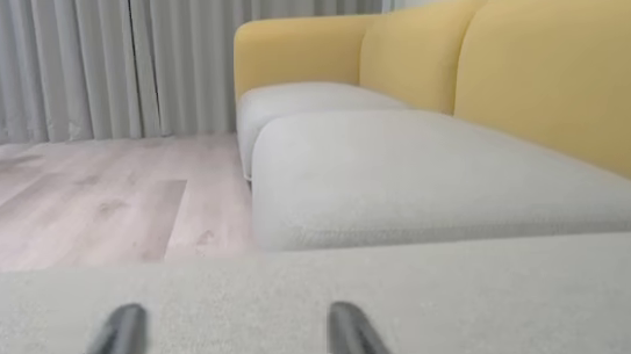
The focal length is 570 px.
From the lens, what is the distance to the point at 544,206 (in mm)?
761

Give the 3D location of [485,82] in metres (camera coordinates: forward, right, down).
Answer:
(1.610, 0.431, -0.236)

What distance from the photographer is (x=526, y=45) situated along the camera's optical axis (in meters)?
1.403

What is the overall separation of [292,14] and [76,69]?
1.407 meters

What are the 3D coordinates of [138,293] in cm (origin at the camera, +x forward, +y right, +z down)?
(41.1, -13.3, 8.7)

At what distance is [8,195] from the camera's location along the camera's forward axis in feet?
7.397

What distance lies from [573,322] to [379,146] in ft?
2.373

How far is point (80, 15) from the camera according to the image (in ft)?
11.666

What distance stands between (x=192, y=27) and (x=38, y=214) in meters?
2.026

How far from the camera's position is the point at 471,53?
1.700 metres

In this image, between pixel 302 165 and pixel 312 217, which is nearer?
pixel 312 217

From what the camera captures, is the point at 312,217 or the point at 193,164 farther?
the point at 193,164

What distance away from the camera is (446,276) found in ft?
1.416

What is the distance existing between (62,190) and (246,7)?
6.225 feet

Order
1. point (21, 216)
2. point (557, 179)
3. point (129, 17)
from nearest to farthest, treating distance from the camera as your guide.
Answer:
point (557, 179), point (21, 216), point (129, 17)

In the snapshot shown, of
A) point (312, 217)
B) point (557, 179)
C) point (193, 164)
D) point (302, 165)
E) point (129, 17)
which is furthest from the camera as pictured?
point (129, 17)

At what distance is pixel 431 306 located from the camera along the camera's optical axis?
1.237ft

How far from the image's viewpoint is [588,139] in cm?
113.8

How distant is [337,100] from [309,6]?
188.3 centimetres

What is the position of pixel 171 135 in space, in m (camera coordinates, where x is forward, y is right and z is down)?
(3.693, -0.936, -0.274)

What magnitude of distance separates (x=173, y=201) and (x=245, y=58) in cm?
110.2

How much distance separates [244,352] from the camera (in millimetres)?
322

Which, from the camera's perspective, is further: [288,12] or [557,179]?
[288,12]
